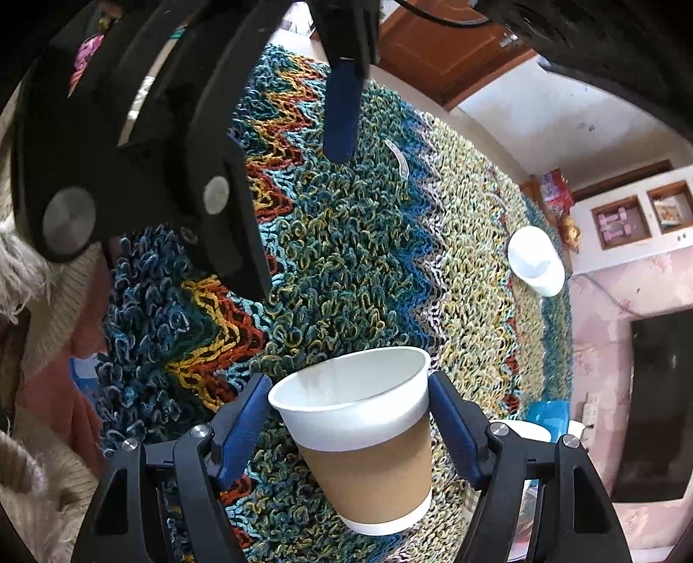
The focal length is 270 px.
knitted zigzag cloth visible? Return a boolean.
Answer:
true
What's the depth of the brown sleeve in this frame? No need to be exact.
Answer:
9 centimetres
